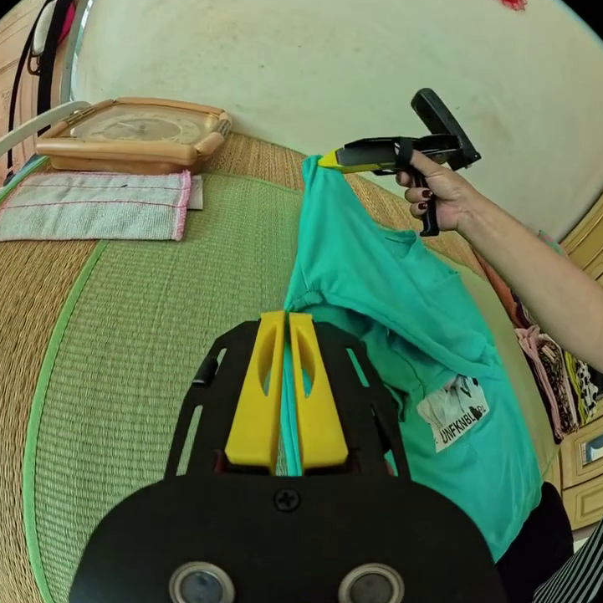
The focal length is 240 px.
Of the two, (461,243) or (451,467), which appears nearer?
(451,467)

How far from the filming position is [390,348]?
0.978ft

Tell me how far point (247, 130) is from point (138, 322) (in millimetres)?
703

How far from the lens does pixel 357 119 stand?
2.068ft

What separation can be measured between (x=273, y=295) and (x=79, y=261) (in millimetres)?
268

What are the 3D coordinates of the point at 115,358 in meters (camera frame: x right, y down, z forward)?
(-0.182, 0.052, 0.182)

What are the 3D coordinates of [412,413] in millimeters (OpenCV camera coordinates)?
(155, 149, 280)

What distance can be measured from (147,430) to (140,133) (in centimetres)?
61.3

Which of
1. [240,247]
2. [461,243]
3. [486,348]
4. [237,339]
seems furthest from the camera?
[461,243]

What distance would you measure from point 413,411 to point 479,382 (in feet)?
0.840

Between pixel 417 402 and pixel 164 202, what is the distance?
469 millimetres

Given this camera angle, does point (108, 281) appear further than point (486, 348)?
No

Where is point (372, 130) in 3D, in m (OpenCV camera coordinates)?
(0.243, -0.576, 0.663)

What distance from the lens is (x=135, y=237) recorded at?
26.7 cm

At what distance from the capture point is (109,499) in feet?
0.352

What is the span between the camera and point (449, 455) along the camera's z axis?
10.23 inches

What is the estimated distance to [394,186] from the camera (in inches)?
33.01

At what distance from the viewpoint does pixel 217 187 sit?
41.4cm

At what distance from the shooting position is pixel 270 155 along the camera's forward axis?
60.8 cm

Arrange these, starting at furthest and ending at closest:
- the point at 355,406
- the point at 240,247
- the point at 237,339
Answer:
the point at 240,247, the point at 237,339, the point at 355,406

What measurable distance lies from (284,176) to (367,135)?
382mm

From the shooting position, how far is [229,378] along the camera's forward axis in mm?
81

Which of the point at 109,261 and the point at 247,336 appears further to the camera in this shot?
the point at 109,261
